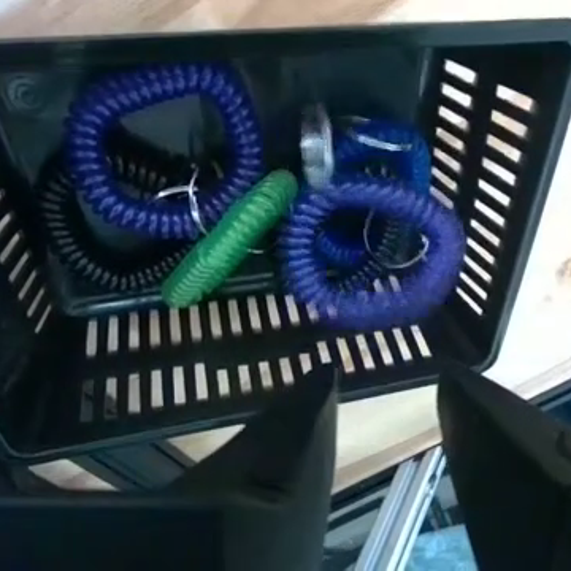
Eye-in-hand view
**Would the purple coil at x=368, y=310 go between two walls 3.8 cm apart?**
No.

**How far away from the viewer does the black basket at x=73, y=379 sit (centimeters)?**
Maybe 16.1 cm.

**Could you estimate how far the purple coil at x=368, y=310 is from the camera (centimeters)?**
The depth is 16.5 cm.

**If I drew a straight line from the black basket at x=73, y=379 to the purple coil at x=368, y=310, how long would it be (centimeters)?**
~9.6 cm

